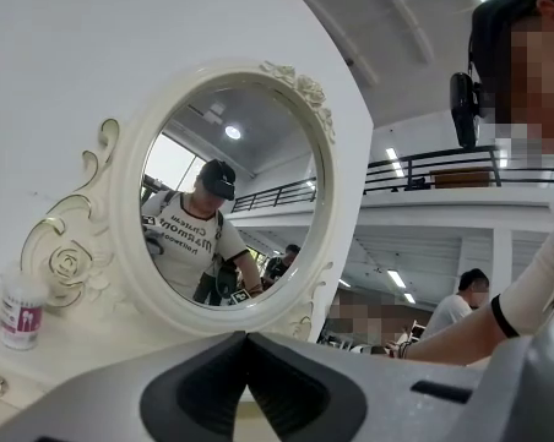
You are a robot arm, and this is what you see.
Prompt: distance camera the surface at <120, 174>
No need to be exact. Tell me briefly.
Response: The distance from the camera to the surface at <120, 174> is 0.21 m.

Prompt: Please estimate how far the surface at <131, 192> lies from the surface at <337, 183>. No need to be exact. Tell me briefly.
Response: The surface at <131, 192> and the surface at <337, 183> are 0.53 m apart.

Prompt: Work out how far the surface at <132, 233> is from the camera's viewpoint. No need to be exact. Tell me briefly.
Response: The camera sees the surface at <132, 233> at a depth of 0.22 m.

